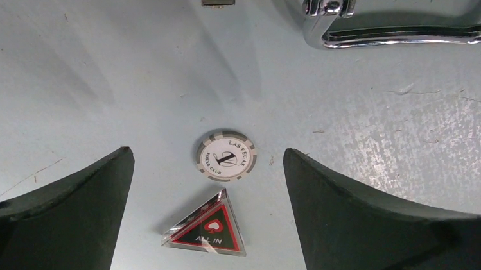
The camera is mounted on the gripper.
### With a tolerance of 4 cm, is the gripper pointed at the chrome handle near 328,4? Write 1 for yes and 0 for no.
0

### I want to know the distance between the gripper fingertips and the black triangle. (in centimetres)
9.4 cm

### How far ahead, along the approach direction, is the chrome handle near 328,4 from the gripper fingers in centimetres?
2.4 cm

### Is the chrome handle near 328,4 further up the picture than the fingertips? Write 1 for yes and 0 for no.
1

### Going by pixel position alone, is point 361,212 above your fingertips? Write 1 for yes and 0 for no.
0

